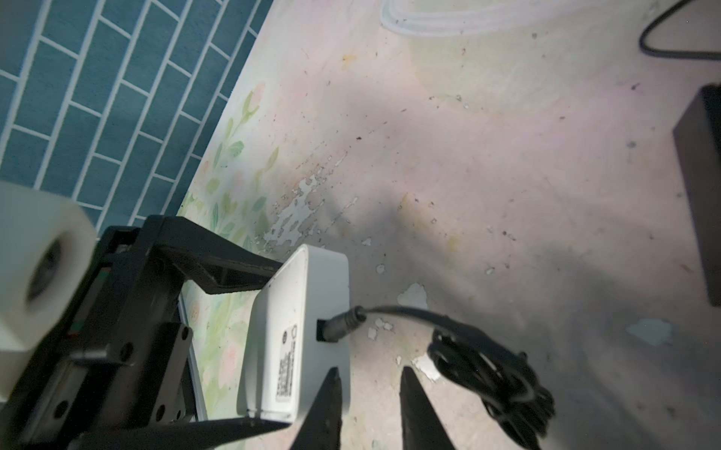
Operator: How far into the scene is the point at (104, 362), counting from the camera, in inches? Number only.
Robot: 4.2
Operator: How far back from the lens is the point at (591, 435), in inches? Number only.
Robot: 4.0
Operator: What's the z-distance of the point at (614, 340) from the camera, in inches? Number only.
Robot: 4.0
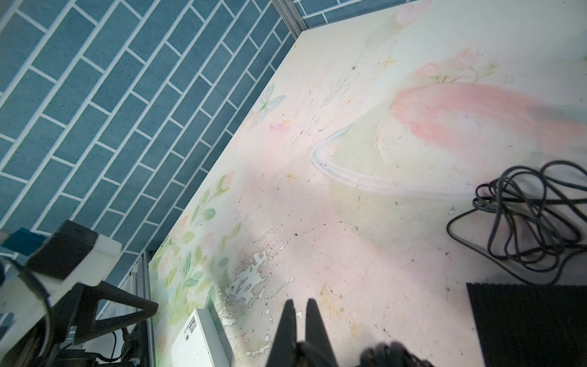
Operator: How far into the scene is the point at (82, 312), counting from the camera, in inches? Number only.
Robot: 8.8
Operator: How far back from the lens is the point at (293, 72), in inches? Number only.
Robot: 19.5
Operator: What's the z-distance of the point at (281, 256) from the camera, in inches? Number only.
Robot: 11.1
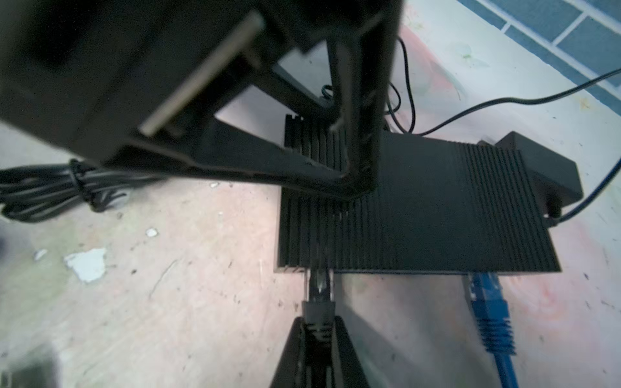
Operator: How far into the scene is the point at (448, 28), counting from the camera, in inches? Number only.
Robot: 10.8
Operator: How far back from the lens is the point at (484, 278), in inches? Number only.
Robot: 4.2
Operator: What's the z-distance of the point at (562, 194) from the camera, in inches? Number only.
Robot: 5.6
